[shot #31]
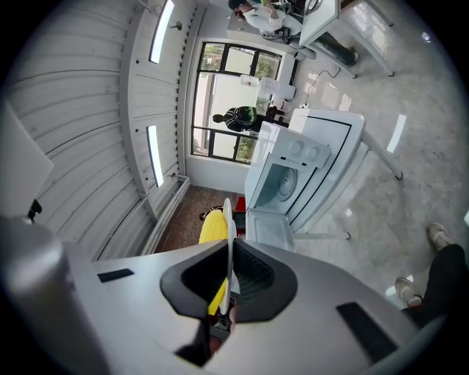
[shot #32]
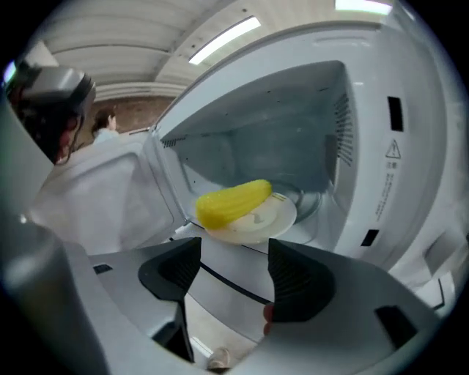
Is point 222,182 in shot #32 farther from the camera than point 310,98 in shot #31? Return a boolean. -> False
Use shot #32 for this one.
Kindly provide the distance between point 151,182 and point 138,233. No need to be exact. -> Roughly 0.1m.
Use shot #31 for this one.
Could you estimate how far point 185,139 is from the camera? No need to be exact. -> Roughly 3.2m.
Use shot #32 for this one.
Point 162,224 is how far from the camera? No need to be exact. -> Roughly 0.2m.
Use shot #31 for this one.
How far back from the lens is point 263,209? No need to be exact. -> Roughly 0.6m.
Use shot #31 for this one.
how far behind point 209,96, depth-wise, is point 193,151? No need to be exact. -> Roughly 1.0m.
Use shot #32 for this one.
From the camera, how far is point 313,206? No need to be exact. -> Roughly 0.2m.
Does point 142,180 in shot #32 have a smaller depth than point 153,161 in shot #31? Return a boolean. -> True
